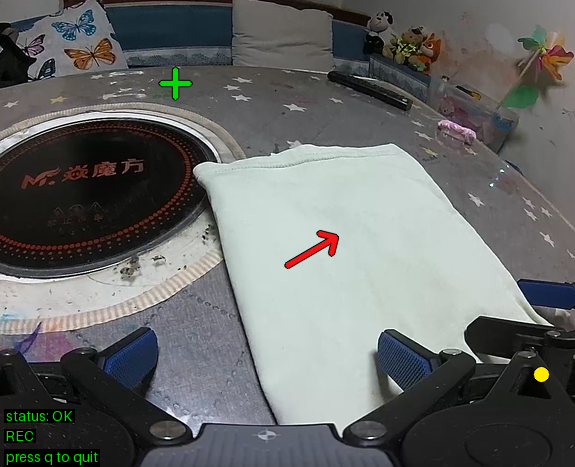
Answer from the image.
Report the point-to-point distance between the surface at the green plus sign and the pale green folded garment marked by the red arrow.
0.369 meters
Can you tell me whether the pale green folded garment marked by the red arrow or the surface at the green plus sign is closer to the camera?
the pale green folded garment marked by the red arrow
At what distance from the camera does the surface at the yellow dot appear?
0.070 meters
